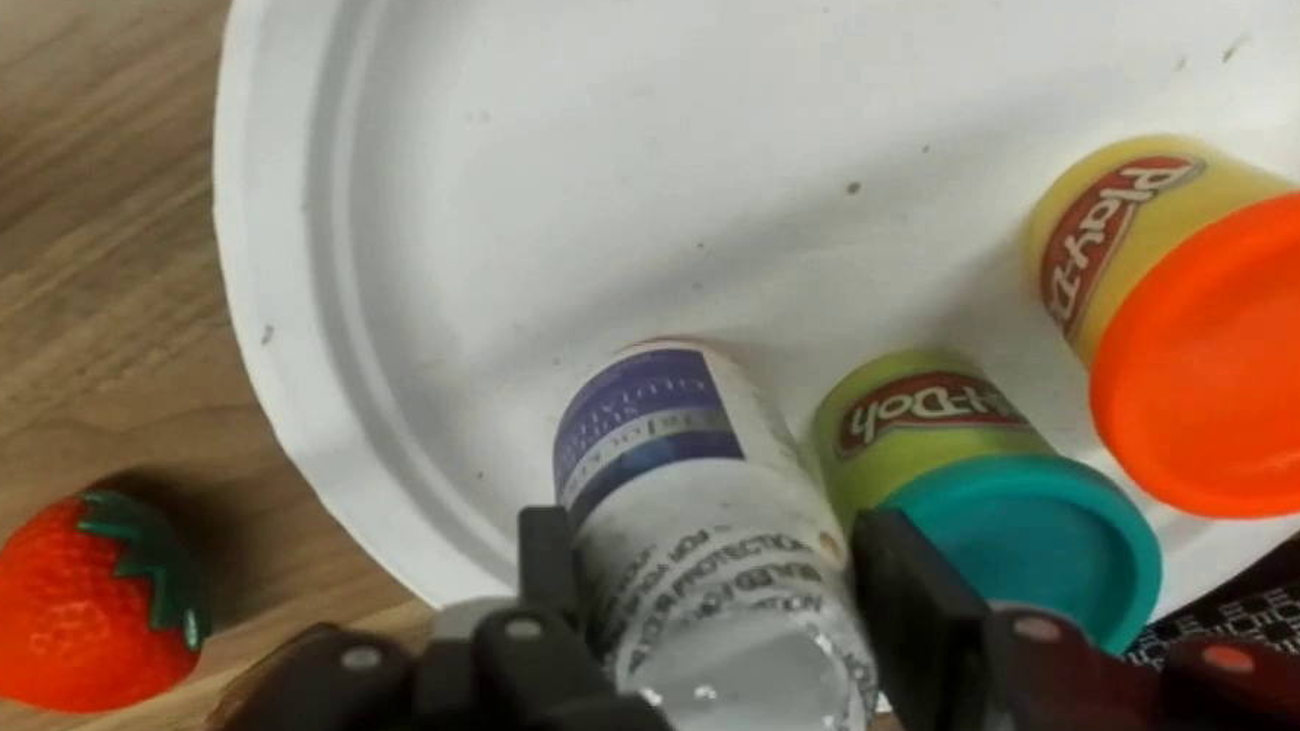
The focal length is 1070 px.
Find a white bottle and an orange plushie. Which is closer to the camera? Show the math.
White bottle: at (703, 539), depth ~ 14.9 cm
Orange plushie: at (72, 612), depth ~ 20.6 cm
Comparison: 14.9 < 20.6
Closer to the camera: white bottle
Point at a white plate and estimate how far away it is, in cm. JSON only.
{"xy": [721, 115], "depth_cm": 18.9}
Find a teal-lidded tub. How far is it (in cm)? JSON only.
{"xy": [1027, 539], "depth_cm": 17.2}
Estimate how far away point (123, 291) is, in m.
0.212
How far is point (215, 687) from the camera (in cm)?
26.9
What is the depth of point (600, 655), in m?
0.149
